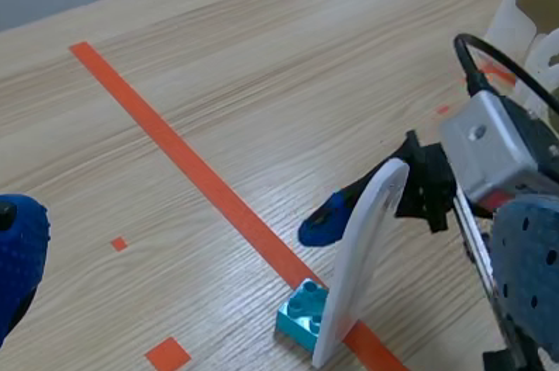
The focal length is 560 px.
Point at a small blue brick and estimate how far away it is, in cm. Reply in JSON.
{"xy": [303, 316], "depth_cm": 33.1}
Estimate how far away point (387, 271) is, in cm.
37.2
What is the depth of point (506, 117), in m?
0.234
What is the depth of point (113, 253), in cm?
37.5
